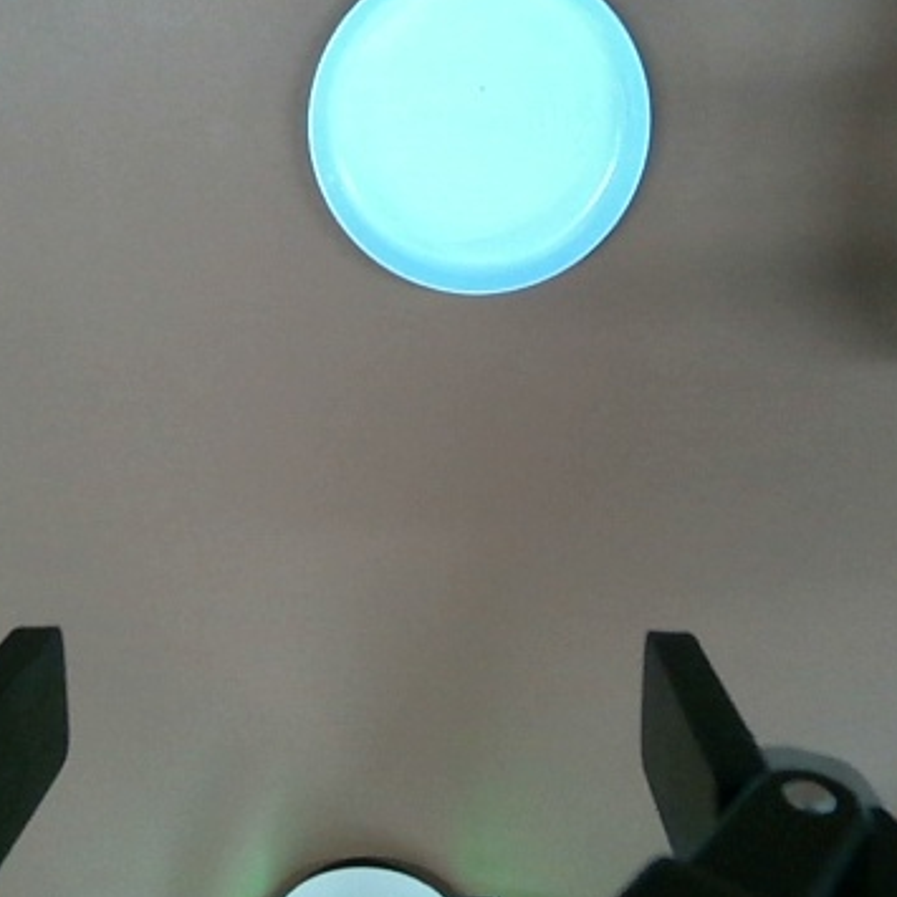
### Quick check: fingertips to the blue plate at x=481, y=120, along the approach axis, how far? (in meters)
0.39 meters

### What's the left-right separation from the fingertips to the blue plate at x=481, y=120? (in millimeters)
right: 46 millimeters

